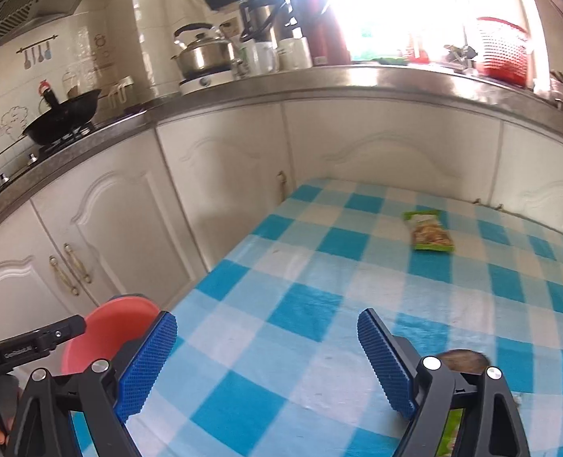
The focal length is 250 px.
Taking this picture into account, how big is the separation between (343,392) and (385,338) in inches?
4.02

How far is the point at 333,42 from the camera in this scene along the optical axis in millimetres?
604

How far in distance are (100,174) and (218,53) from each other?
1.786ft

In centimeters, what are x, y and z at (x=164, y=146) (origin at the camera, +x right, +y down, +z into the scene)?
(-34.0, -24.9, 64.9)

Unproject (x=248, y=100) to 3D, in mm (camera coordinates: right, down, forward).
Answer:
(-64, -262, 456)

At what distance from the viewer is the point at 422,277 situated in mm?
235

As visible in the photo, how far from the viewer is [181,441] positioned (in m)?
0.12

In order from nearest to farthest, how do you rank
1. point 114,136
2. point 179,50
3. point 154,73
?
point 114,136
point 179,50
point 154,73

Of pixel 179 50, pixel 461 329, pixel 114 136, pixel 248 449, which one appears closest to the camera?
pixel 248 449

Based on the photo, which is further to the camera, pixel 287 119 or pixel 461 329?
pixel 287 119

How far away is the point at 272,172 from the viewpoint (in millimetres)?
538

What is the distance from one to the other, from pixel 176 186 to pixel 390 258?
669 mm

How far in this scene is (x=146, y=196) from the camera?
0.65 meters

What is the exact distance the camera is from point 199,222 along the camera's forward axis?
77.8cm

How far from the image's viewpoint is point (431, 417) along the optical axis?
42 mm

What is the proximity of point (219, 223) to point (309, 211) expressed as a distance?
0.41 metres

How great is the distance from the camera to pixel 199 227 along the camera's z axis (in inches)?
31.28

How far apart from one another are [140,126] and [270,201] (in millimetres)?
424

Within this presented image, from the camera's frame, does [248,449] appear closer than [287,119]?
Yes

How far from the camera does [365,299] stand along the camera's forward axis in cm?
22.5

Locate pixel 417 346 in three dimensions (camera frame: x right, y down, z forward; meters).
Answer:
(0.117, 0.097, 0.170)

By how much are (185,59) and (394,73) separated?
71.0 centimetres

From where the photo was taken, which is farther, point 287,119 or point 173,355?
point 287,119
